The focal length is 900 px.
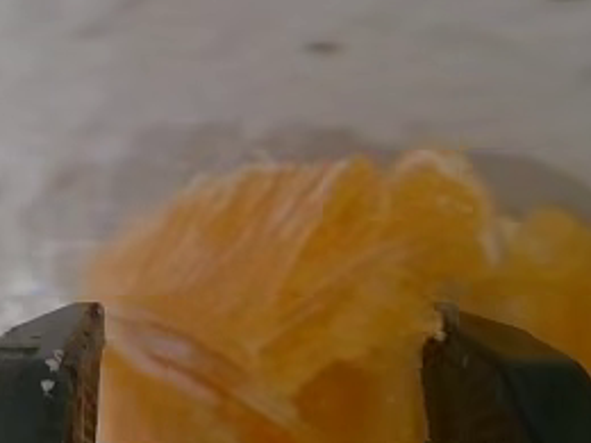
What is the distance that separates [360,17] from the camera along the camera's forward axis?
0.104 m

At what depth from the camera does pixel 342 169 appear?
101 mm

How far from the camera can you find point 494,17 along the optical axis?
0.341 ft

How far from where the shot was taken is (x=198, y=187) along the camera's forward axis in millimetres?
107

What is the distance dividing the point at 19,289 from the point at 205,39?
0.130ft

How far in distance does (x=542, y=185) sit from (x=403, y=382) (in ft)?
0.089

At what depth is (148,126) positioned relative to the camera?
107 mm

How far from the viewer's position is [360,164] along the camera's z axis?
0.101 meters

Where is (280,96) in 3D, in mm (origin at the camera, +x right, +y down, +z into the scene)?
(-2, -15, 107)

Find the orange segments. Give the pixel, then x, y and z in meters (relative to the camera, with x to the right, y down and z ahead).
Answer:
[282, 330], at (-0.001, 0.012, 0.096)

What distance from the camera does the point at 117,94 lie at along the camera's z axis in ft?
0.345

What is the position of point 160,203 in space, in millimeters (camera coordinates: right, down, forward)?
(-16, -2, 109)

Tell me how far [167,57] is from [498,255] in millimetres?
44

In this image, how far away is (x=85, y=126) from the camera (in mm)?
106

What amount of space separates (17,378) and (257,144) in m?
0.043
